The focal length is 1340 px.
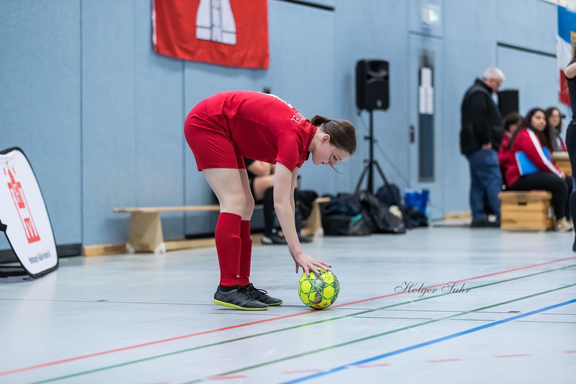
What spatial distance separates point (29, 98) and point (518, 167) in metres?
6.89

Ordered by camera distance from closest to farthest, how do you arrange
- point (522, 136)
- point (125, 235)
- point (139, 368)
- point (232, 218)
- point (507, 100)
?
1. point (139, 368)
2. point (232, 218)
3. point (125, 235)
4. point (522, 136)
5. point (507, 100)

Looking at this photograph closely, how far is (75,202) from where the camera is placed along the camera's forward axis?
11.9 meters

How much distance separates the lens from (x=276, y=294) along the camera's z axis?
7108 millimetres

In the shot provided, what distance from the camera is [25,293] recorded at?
294 inches

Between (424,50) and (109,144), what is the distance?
8.98 metres

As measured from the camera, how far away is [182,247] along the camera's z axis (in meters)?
13.0

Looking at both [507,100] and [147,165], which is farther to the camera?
[507,100]

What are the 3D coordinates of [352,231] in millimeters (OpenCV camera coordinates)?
(740, 451, 15341)

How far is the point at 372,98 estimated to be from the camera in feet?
56.6

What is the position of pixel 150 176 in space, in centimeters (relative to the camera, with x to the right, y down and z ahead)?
(-136, -16, 1322)

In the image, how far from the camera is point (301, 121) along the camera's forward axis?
596 cm

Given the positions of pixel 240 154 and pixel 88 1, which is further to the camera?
pixel 88 1

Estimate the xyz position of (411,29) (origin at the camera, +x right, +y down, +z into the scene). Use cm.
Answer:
(182, -240, 1984)

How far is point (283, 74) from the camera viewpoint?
15972 mm

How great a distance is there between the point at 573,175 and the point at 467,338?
4907 mm

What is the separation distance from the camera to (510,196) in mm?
16095

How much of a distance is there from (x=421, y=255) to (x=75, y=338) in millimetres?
6250

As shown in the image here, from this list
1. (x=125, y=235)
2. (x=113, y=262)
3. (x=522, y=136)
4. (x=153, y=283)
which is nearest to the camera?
(x=153, y=283)

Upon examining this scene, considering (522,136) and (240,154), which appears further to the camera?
(522,136)

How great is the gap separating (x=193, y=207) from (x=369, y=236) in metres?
3.12

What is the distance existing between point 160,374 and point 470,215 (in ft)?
60.9

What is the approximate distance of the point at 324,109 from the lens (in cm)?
1703
